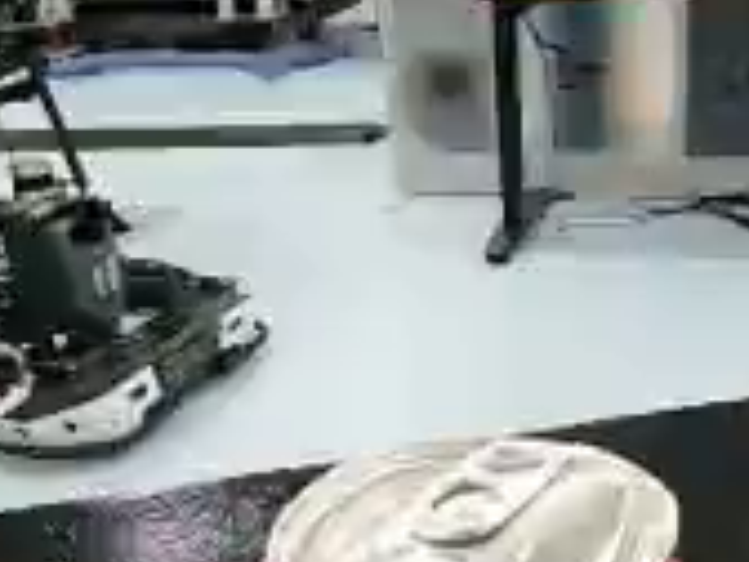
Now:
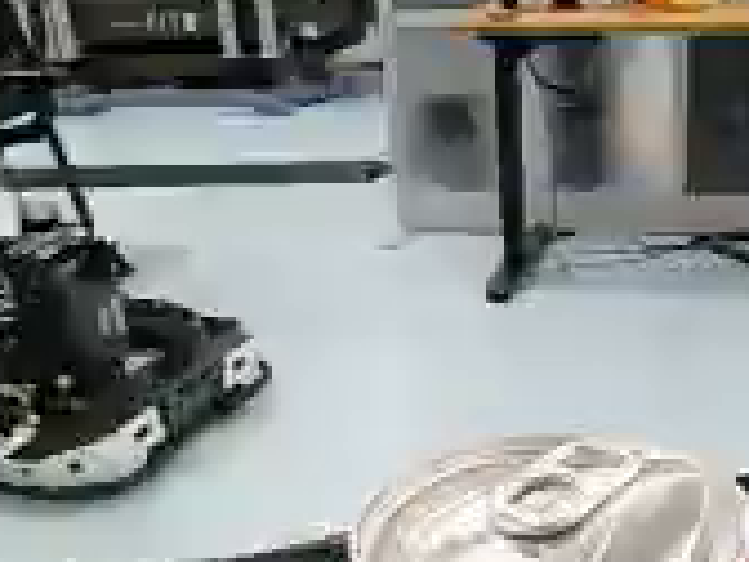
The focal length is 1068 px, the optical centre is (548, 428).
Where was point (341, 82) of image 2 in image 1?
[338, 45]
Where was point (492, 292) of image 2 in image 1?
[490, 254]
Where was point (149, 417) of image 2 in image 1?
[144, 377]
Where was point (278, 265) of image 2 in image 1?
[275, 226]
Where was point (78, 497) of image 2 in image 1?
[72, 456]
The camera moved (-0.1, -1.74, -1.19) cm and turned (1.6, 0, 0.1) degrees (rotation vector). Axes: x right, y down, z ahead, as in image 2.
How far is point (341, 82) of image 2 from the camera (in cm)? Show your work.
Same point in image 1: (338, 45)
Lens distortion: small
With the camera's turn undone = (338, 45) rotated by (-1.6, 0, -0.1) degrees = (339, 79)
Shift in y = 79 - 82 = -3 px, too small to triangulate
Depth ~ 573.9 cm
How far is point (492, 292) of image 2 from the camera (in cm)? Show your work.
Same point in image 1: (490, 254)
Lens distortion: small
With the camera's turn undone = (490, 254) rotated by (-1.6, 0, -0.1) degrees = (490, 285)
Shift in y = 285 - 292 = -7 px, too small to triangulate
Depth ~ 283.6 cm
